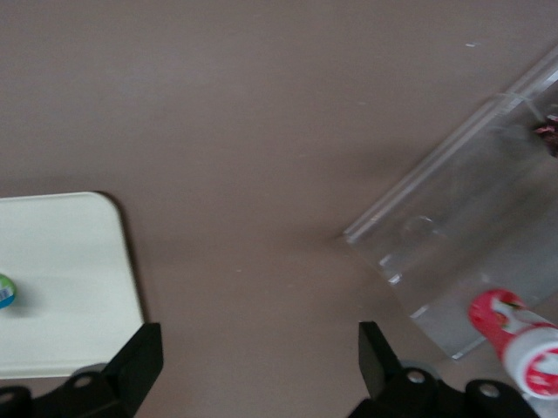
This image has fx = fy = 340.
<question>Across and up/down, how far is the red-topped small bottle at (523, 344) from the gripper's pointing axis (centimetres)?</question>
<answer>right: 19.8 cm, down: 6.6 cm</answer>
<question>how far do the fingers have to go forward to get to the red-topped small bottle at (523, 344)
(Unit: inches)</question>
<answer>3.9 in</answer>
